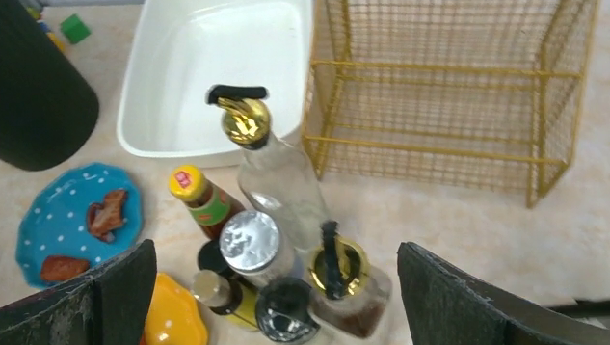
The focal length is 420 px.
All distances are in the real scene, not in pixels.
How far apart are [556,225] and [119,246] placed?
0.55 metres

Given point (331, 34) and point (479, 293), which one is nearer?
point (479, 293)

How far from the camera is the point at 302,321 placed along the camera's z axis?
364 mm

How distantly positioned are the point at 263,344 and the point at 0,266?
424mm

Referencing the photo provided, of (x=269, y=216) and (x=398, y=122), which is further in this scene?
(x=398, y=122)

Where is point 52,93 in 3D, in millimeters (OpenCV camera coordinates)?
(-367, -114, 590)

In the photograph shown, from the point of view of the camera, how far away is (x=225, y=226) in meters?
0.38

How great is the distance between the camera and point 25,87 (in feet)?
1.79

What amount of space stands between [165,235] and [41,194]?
21.5cm

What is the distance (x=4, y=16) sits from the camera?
50.1 centimetres

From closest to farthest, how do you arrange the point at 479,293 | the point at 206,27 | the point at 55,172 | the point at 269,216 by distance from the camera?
the point at 479,293 → the point at 269,216 → the point at 55,172 → the point at 206,27

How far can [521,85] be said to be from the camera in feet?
1.85

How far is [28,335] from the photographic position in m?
0.07

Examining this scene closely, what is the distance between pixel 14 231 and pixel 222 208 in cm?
41.9

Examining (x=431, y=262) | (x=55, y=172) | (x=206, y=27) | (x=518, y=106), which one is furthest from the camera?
(x=206, y=27)

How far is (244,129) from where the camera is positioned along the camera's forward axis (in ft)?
0.97

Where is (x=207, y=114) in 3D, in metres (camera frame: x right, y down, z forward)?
(-0.151, -0.090, 0.645)

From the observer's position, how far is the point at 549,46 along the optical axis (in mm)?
533

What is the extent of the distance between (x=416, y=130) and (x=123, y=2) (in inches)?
25.92

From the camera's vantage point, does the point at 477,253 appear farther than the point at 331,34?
No

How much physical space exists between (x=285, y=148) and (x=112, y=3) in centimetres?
71.5

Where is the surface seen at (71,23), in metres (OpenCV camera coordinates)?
(-0.442, -0.282, 0.777)

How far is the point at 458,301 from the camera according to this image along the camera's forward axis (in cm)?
9.8
